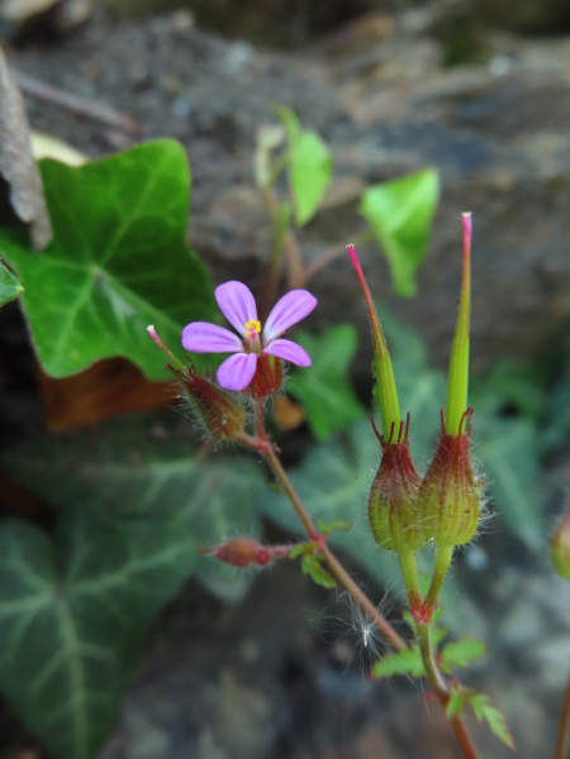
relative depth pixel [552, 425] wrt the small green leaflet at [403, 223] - 32 millimeters.
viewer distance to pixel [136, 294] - 106 millimeters.
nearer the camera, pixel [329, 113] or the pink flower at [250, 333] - The pink flower at [250, 333].
